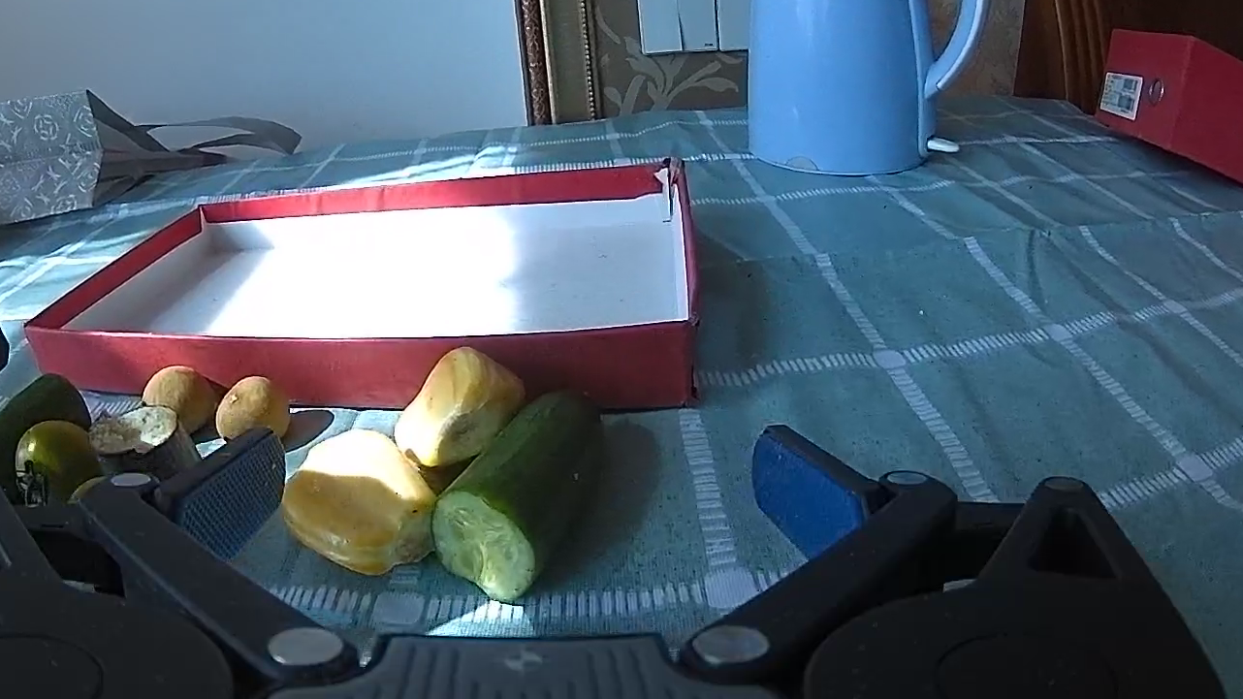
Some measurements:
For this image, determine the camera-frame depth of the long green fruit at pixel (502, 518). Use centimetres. Around 17.5 centimetres
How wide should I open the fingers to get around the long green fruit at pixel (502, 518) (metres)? Around 0.032 metres
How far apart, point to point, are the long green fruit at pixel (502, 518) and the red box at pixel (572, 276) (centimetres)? Around 20.0 centimetres
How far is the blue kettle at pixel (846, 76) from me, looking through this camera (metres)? Around 0.470 metres
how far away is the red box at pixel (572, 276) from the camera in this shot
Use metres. Around 0.364 metres
